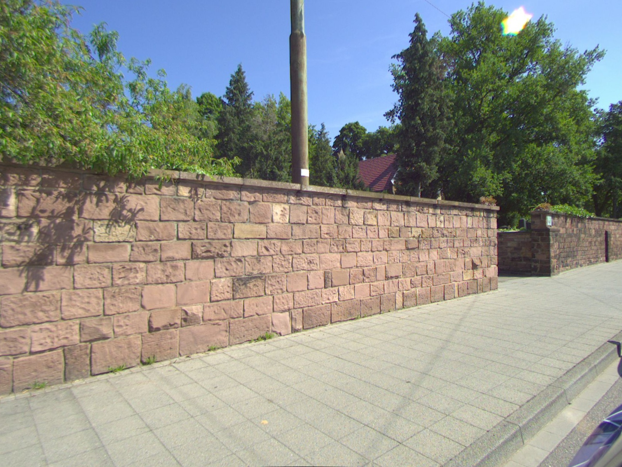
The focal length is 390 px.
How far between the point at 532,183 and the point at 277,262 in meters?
30.0

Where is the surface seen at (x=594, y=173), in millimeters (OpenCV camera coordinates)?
(20073, -4101, 27559)

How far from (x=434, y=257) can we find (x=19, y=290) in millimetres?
6478

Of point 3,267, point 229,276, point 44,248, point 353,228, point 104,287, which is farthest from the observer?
point 353,228

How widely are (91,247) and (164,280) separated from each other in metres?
0.77

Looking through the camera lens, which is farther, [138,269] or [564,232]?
[564,232]

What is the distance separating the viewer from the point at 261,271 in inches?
191

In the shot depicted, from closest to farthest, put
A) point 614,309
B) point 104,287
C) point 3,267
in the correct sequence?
point 3,267
point 104,287
point 614,309

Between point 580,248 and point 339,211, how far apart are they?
13594 millimetres

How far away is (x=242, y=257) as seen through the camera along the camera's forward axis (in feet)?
15.4

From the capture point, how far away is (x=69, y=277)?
3.49 meters

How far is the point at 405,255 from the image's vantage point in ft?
22.6

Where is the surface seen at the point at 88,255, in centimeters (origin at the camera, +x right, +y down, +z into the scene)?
(-208, 20, 358)

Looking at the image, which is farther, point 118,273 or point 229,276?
point 229,276

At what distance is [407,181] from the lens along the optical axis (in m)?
18.3

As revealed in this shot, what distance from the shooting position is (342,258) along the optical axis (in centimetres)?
586

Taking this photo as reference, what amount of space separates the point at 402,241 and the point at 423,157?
11.8m

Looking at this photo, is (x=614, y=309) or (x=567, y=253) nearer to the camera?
(x=614, y=309)

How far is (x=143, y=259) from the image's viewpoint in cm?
392

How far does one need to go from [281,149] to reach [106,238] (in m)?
22.0

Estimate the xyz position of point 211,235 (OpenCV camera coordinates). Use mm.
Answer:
(-1144, 23, 4432)

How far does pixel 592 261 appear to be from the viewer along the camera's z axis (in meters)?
16.0

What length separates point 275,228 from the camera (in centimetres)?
503
